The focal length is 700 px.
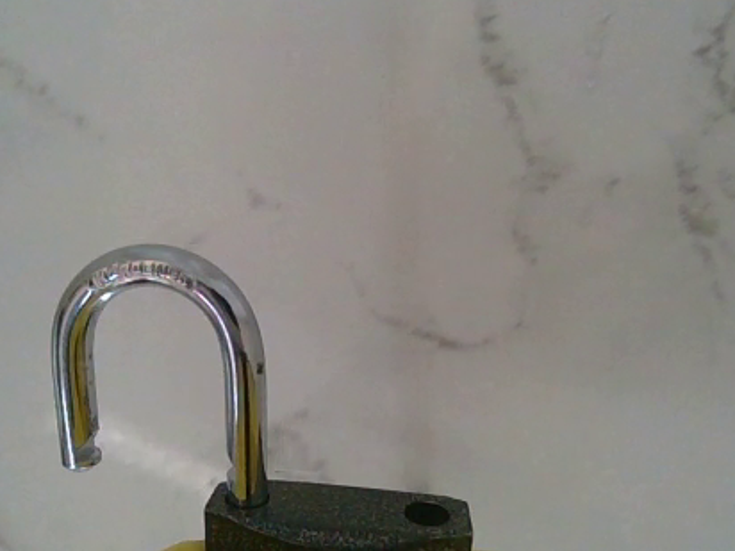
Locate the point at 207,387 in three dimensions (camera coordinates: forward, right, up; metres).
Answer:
(0.137, -0.032, -0.022)

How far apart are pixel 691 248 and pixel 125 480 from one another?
0.386 feet

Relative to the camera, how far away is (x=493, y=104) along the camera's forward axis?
0.121 metres

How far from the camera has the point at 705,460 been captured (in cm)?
12.4

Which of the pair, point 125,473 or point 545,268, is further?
point 125,473

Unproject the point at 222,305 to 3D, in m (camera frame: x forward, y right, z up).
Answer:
(0.080, -0.017, -0.004)

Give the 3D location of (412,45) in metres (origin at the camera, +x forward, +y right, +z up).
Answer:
(0.121, 0.007, 0.039)

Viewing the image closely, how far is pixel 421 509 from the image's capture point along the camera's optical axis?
8.5 cm

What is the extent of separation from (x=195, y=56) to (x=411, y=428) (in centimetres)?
7.9

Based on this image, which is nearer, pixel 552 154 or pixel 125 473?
pixel 552 154

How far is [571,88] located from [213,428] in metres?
0.091

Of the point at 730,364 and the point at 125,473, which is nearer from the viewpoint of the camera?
the point at 730,364

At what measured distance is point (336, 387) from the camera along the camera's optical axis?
0.133 meters

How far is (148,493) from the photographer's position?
5.64 inches

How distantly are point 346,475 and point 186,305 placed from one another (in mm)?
46

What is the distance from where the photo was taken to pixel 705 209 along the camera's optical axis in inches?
4.64

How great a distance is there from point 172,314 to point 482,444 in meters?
0.065

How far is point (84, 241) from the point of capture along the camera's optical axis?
137 mm

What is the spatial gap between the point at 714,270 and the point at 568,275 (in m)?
0.023

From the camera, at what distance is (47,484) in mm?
147

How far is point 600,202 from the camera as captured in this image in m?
0.120
